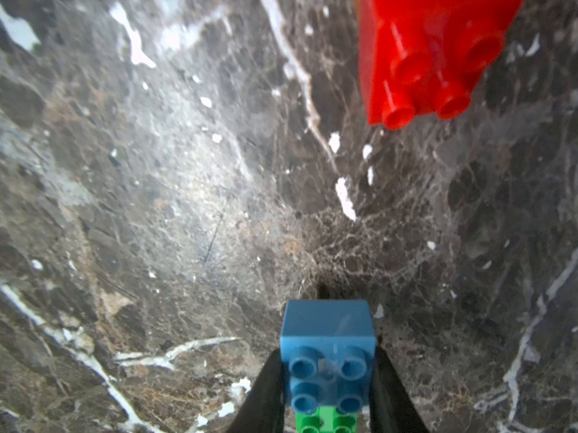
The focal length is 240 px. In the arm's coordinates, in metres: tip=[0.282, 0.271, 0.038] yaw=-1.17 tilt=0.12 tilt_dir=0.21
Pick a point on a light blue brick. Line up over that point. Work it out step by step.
Light blue brick: at (329, 337)
Spot straight below the gripper: (324, 361)
Gap right in the image ~ 0.002 m
Gap up in the image ~ 0.020 m
Image right, in the arm's axes = (cos(yaw), sin(yaw)) = (cos(-1.17), sin(-1.17)) = (0.390, -0.921)
Image up, in the arm's axes = (-sin(yaw), cos(yaw)) = (0.921, 0.390)
Move = gap right * image right + gap up * image up = 0.002 * (0.390, -0.921) + 0.020 * (0.921, 0.390) = (0.019, 0.006) m
Goal = tip + move = (0.282, 0.271) + (0.019, 0.006) = (0.301, 0.277) m
Distance to move = sqrt(0.019**2 + 0.006**2) = 0.01992 m
Lined up before moving (within 0.02 m)? 0.01992 < 0.02, so yes
